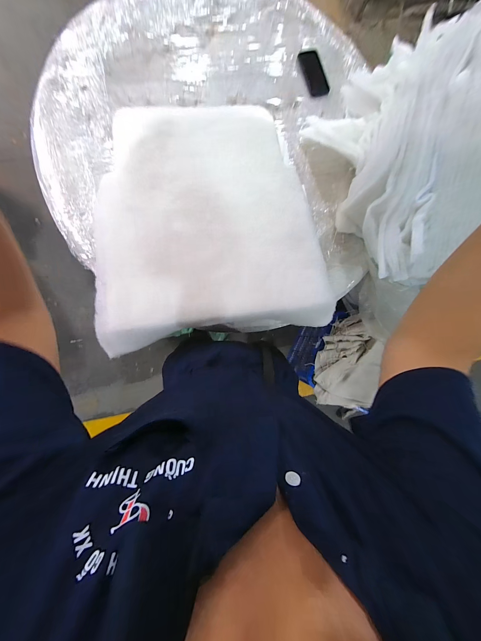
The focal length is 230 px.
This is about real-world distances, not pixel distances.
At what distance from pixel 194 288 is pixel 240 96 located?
0.70 metres

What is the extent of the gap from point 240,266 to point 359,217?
40.8cm

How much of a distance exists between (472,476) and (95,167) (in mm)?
962

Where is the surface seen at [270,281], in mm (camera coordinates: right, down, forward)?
(71, -94, 555)

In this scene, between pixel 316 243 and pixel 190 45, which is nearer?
pixel 316 243

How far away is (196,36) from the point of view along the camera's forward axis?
732 millimetres

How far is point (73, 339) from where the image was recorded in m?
1.39

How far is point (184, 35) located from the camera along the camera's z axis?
73.0 centimetres

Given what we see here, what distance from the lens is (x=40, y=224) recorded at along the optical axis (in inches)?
52.85

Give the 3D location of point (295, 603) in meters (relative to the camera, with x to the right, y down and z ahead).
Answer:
(0.031, 0.159, 0.130)

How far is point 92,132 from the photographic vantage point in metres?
0.68

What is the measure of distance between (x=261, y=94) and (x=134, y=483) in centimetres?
105.7

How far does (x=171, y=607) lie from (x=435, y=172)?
79.4cm

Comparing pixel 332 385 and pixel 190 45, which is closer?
pixel 190 45

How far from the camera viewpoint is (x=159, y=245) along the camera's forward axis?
52.9 centimetres

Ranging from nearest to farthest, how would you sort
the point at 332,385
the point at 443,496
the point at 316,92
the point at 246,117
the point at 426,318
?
the point at 443,496
the point at 426,318
the point at 246,117
the point at 316,92
the point at 332,385

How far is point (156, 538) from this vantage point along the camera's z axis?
0.14 metres

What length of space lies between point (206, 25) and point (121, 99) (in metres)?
0.38

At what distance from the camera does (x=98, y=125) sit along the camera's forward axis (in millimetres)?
682

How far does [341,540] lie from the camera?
0.15m

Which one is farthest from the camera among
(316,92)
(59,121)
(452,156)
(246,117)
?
(316,92)

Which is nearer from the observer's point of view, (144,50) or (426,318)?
(426,318)

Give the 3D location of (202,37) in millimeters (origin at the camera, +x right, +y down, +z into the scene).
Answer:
(-120, -891, 732)
